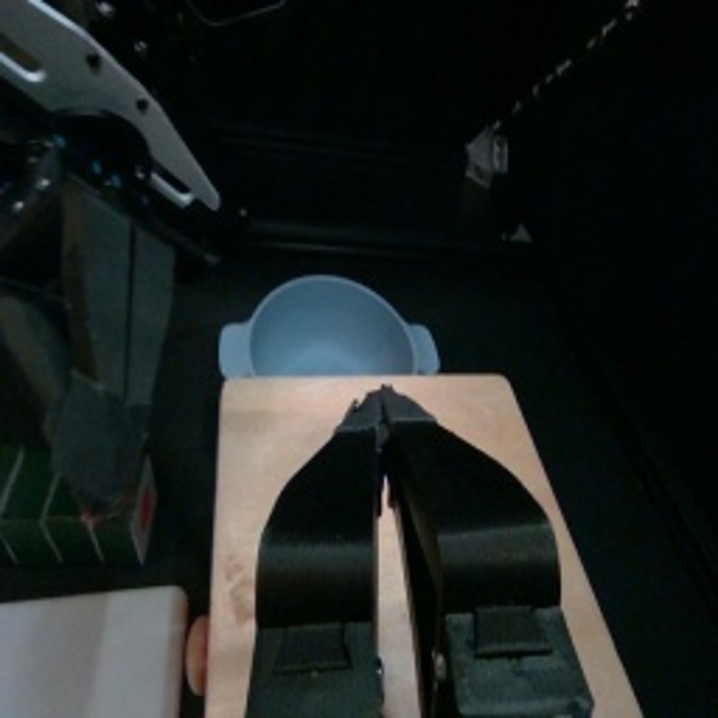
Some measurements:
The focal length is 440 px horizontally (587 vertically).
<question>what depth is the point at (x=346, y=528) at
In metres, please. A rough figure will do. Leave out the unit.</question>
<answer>0.08</answer>
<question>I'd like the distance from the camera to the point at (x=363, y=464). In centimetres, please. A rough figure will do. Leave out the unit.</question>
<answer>9</answer>
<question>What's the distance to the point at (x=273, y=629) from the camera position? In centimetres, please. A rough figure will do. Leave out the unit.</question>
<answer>7</answer>
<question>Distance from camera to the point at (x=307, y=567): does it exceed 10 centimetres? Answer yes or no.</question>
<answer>No.</answer>
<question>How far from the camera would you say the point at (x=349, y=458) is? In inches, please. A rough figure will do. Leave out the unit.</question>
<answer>4</answer>
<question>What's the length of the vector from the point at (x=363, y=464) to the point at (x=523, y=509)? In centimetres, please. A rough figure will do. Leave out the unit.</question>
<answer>3</answer>
